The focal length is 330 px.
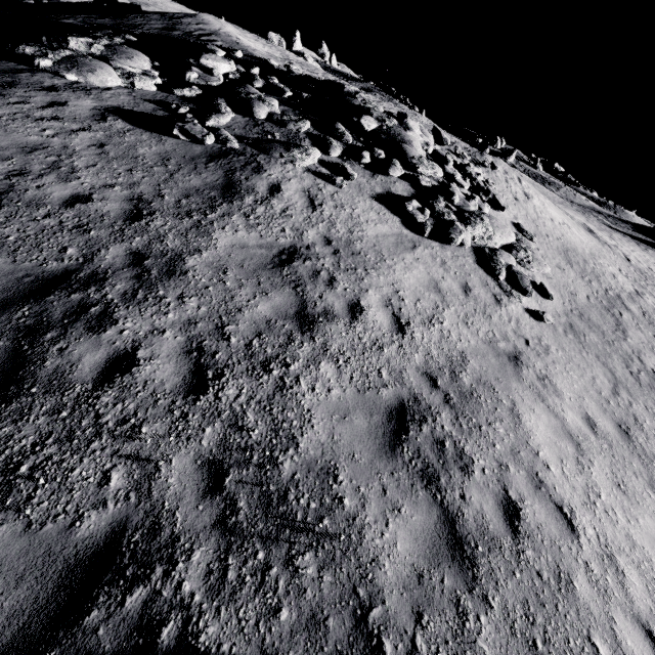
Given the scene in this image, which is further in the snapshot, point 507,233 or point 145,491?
point 507,233

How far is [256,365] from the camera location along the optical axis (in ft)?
16.6

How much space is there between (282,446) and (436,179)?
39.6 feet

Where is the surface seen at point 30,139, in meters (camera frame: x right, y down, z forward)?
(-6.45, -4.07, 7.10)

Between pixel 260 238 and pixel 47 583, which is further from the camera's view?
pixel 260 238

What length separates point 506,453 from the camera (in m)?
5.49

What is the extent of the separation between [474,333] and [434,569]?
5.45m

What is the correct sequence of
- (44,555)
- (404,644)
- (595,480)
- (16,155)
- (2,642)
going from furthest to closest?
(16,155) > (595,480) > (404,644) > (44,555) > (2,642)

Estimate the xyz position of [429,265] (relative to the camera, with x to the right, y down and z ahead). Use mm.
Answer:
(2832, -1722, 9109)

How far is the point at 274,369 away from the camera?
5105mm

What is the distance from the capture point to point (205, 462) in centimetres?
392

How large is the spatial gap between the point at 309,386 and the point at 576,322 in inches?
401

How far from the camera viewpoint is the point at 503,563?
13.5ft

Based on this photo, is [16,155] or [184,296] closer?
[184,296]

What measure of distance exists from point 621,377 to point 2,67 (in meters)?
19.1

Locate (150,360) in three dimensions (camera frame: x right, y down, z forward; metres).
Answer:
(-2.47, 0.47, 4.59)

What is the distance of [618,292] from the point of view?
14.7 meters

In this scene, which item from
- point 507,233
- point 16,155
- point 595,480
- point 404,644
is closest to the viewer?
point 404,644

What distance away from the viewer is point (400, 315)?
7.17 meters

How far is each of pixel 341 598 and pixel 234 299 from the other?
449 centimetres

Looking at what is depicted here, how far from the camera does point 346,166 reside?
404 inches

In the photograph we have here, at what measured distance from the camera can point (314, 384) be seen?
517 cm

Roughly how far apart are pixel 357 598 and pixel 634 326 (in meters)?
14.7
